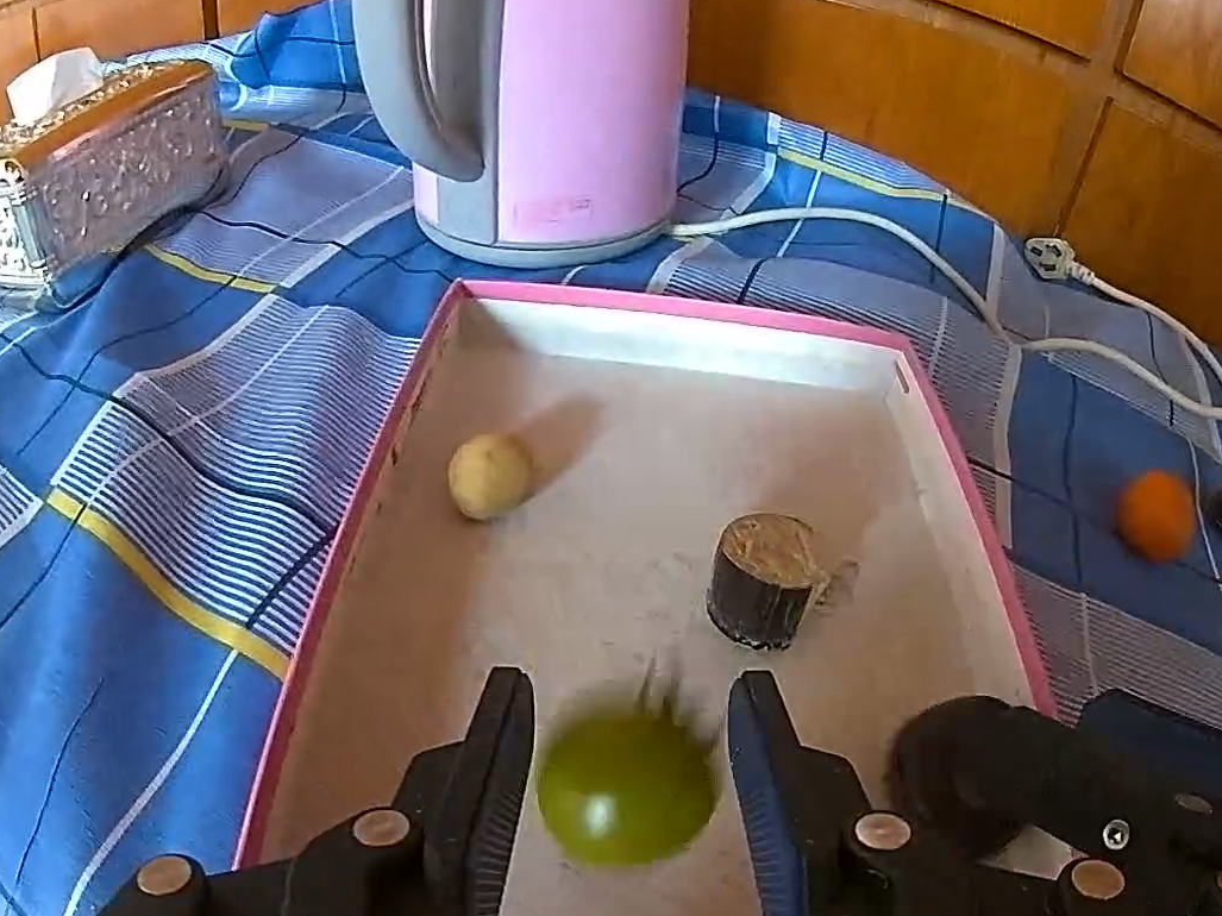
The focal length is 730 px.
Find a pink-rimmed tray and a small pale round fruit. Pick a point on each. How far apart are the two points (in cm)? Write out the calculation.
Pink-rimmed tray: pixel (964, 496), depth: about 22.4 cm
Small pale round fruit: pixel (492, 475), depth: about 21.6 cm
Offset across the image: about 15.2 cm
Depth offset = 22.4 - 21.6 = 0.8 cm
Total distance = sqrt(offset across the image^2 + depth offset^2) = sqrt(15.2^2 + 0.8^2) = 15.2 cm
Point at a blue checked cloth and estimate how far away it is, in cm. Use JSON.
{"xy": [75, 526], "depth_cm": 20.0}
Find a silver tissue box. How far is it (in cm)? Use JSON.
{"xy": [81, 181], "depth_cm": 28.5}
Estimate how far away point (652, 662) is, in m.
0.199
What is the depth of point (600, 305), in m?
0.280
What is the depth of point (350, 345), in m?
0.290
